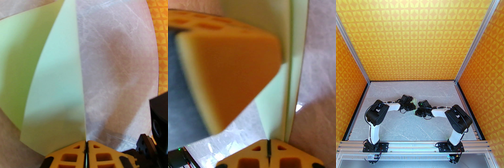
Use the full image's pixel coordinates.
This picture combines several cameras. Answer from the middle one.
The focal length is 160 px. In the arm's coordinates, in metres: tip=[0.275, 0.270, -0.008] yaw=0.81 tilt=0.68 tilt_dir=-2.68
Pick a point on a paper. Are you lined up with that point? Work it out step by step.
Paper: at (294, 28)
Spot straight below the gripper: (271, 140)
Offset right in the image ≈ 0.012 m
Offset up in the image ≈ 0.068 m
Image right, in the arm's axes = (cos(yaw), sin(yaw)) = (cos(0.81), sin(0.81)) = (0.689, 0.724)
Image up, in the arm's axes = (-sin(yaw), cos(yaw)) = (-0.724, 0.689)
Move = offset right × image right + offset up × image up = 0.012 × (0.689, 0.724) + 0.068 × (-0.724, 0.689) = (-0.041, 0.056) m
Goal = tip + move = (0.275, 0.270) + (-0.041, 0.056) = (0.234, 0.326) m
Length of the move = √((-0.041)² + 0.056²) = 0.069 m
Lined up (within 0.02 m)? 0.069 ≥ 0.02, so no
